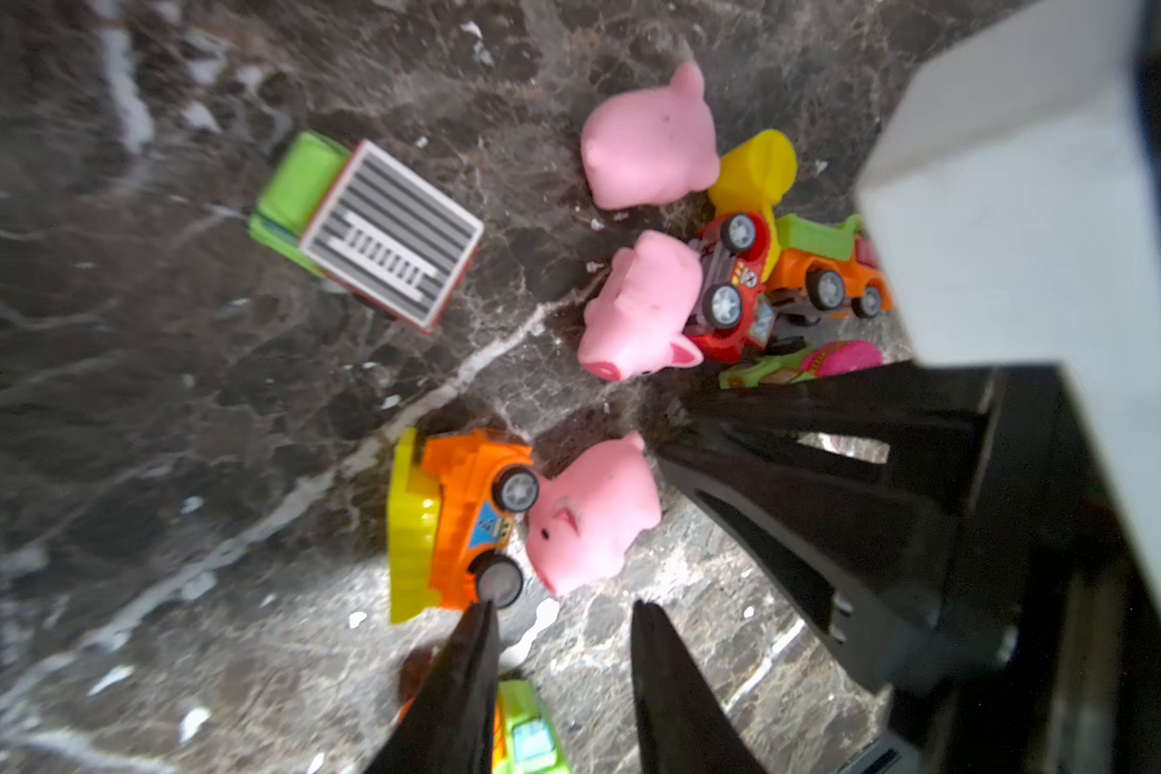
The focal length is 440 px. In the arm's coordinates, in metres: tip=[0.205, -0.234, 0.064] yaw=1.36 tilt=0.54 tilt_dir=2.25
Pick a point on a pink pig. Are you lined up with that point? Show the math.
Pink pig: at (591, 511)
Going straight down, the gripper lands at: (527, 558)
Error right in the image: about 0.017 m
Error up in the image: about 0.013 m
Image right, in the arm's axes = (cos(yaw), sin(yaw)) = (cos(1.36), sin(1.36)) = (0.209, 0.978)
Image up, in the arm's axes = (-sin(yaw), cos(yaw)) = (-0.978, 0.209)
Move = error right * image right + error up * image up = 0.017 * (0.209, 0.978) + 0.013 * (-0.978, 0.209) = (-0.009, 0.019) m
Target = tip + move = (0.205, -0.234) + (-0.009, 0.019) = (0.196, -0.215) m
Distance to move = sqrt((-0.009)^2 + 0.019^2) = 0.021 m
Lined up (within 0.02 m)? 0.021 >= 0.02, so no
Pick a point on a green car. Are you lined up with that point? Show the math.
Green car: at (315, 159)
Going straight down, the gripper lands at: (527, 558)
Error right in the image: about -0.049 m
Error up in the image: about 0.094 m
Image right, in the arm's axes = (cos(yaw), sin(yaw)) = (cos(1.36), sin(1.36)) = (0.209, 0.978)
Image up, in the arm's axes = (-sin(yaw), cos(yaw)) = (-0.978, 0.209)
Move = error right * image right + error up * image up = -0.049 * (0.209, 0.978) + 0.094 * (-0.978, 0.209) = (-0.102, -0.028) m
Target = tip + move = (0.205, -0.234) + (-0.102, -0.028) = (0.103, -0.262) m
Distance to move = sqrt((-0.102)^2 + (-0.028)^2) = 0.106 m
Lined up (within 0.02 m)? 0.106 >= 0.02, so no
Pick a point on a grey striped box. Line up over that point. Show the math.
Grey striped box: at (389, 237)
Going straight down, the gripper lands at: (527, 558)
Error right in the image: about -0.034 m
Error up in the image: about 0.079 m
Image right, in the arm's axes = (cos(yaw), sin(yaw)) = (cos(1.36), sin(1.36)) = (0.209, 0.978)
Image up, in the arm's axes = (-sin(yaw), cos(yaw)) = (-0.978, 0.209)
Move = error right * image right + error up * image up = -0.034 * (0.209, 0.978) + 0.079 * (-0.978, 0.209) = (-0.084, -0.017) m
Target = tip + move = (0.205, -0.234) + (-0.084, -0.017) = (0.121, -0.251) m
Distance to move = sqrt((-0.084)^2 + (-0.017)^2) = 0.086 m
Lined up before the move (within 0.02 m)? 0.086 >= 0.02, so no
